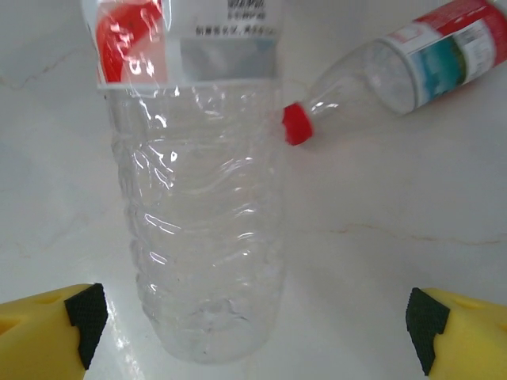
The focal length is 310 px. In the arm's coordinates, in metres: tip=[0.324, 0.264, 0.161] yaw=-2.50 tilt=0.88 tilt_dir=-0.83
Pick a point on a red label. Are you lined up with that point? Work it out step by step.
Red label: at (456, 15)
Going straight down, the gripper lands at: (278, 313)
Gap right in the picture ≈ 0.147 m
Gap up in the picture ≈ 0.216 m
Picture right, in the arm's axes = (cos(yaw), sin(yaw)) = (cos(-2.50), sin(-2.50)) = (-0.801, -0.598)
Picture up, in the arm's axes = (-sin(yaw), cos(yaw)) = (0.598, -0.801)
Move = gap right * picture right + gap up * picture up = 0.147 * (-0.801, -0.598) + 0.216 * (0.598, -0.801) = (0.011, -0.261) m
New position = tip + move = (0.324, 0.264) + (0.011, -0.261) = (0.335, 0.003) m
Length of the move = sqrt(0.011^2 + (-0.261)^2) = 0.261 m
Lined up (within 0.02 m)? 0.261 >= 0.02, so no
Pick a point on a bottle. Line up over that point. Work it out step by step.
Bottle: at (397, 73)
Going straight down, the gripper lands at: (278, 313)
Gap right in the picture ≈ 0.099 m
Gap up in the picture ≈ 0.174 m
Picture right, in the arm's axes = (cos(yaw), sin(yaw)) = (cos(-2.50), sin(-2.50)) = (-0.801, -0.598)
Picture up, in the arm's axes = (-sin(yaw), cos(yaw)) = (0.598, -0.801)
Move = gap right * picture right + gap up * picture up = 0.099 * (-0.801, -0.598) + 0.174 * (0.598, -0.801) = (0.025, -0.199) m
New position = tip + move = (0.324, 0.264) + (0.025, -0.199) = (0.349, 0.065) m
Length of the move = sqrt(0.025^2 + (-0.199)^2) = 0.201 m
Lined up before moving (within 0.02 m)? 0.201 >= 0.02, so no
